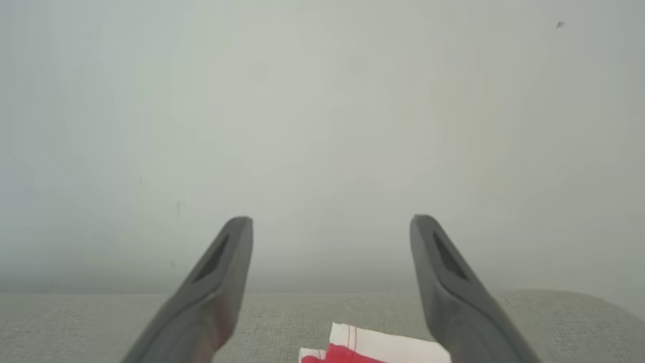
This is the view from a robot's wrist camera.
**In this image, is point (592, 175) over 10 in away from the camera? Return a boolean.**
true

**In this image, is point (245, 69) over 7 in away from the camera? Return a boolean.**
true

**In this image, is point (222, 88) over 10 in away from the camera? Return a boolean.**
true

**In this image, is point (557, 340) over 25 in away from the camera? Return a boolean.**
false

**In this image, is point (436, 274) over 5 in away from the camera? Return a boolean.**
false

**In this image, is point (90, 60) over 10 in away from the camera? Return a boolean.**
true

